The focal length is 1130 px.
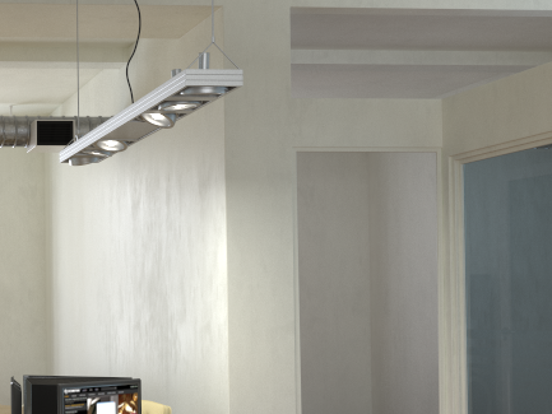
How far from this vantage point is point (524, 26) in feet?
40.3

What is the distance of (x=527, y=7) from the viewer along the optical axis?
10.4 m

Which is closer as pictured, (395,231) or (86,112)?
(86,112)

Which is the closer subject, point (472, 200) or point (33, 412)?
point (33, 412)

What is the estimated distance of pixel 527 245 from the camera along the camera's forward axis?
9080 millimetres

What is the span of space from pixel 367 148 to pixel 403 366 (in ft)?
23.8

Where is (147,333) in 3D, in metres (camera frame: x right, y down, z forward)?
(-1.18, 1.21, 11.11)

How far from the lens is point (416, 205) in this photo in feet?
53.4

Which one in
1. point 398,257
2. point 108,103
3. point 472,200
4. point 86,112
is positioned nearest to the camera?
point 472,200

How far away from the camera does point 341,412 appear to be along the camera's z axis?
17026mm

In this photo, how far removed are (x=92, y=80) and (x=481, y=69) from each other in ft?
13.5

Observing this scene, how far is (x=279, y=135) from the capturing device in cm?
946

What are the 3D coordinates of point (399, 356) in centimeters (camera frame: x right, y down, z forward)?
(160, 203, 1655)

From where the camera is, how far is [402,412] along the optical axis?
1645 cm

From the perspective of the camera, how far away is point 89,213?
1326cm

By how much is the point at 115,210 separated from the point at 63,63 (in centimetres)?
169

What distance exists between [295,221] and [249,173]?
0.52m

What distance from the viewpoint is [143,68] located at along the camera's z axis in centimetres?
1134

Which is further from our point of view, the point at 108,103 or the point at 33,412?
the point at 108,103

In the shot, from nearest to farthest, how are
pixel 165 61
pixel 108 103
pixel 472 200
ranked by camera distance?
pixel 472 200 < pixel 165 61 < pixel 108 103

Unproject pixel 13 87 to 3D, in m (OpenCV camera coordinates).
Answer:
(-3.02, -1.47, 13.41)

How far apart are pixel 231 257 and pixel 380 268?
26.5 feet

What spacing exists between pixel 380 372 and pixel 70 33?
872 cm
